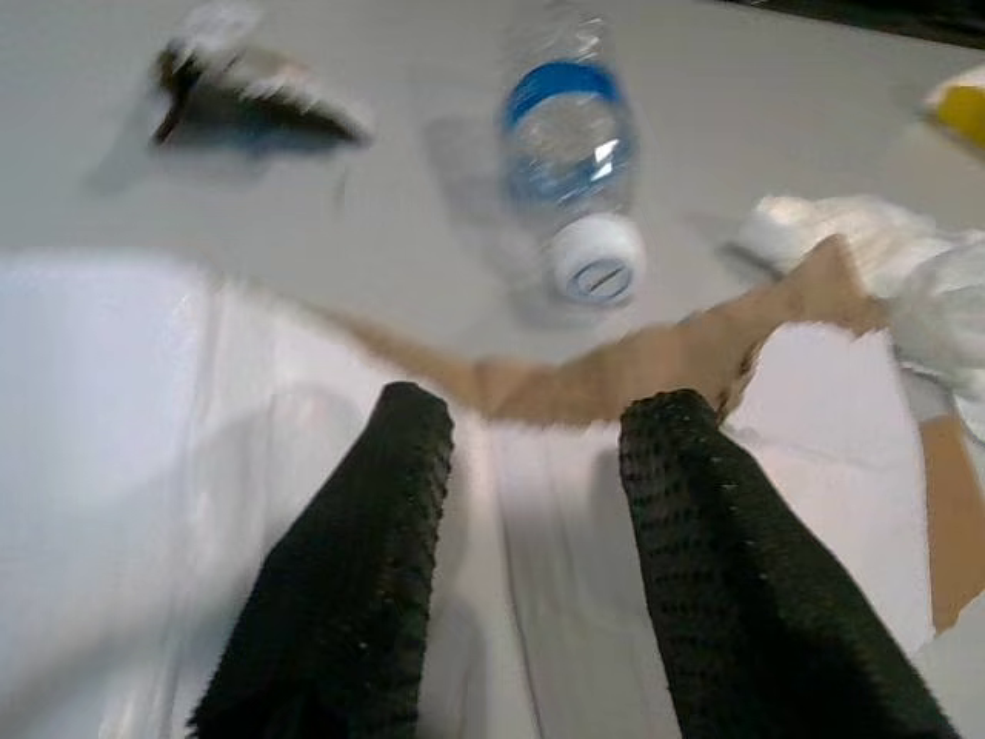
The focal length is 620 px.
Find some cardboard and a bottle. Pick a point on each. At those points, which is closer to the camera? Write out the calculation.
Cardboard: pixel (610, 381), depth ≈ 17.0 cm
Bottle: pixel (570, 147), depth ≈ 22.2 cm
Comparison: 17.0 < 22.2
Closer: cardboard
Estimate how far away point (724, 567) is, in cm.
6.5
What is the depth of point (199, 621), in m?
0.094
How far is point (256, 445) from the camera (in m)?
0.112
